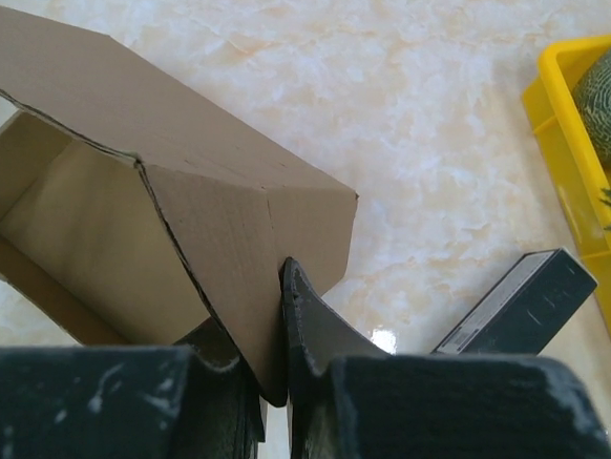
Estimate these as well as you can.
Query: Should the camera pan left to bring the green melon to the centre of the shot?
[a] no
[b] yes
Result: [a] no
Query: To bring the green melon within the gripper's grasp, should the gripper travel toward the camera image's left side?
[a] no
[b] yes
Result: [a] no
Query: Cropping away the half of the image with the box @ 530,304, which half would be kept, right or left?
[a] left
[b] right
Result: [a] left
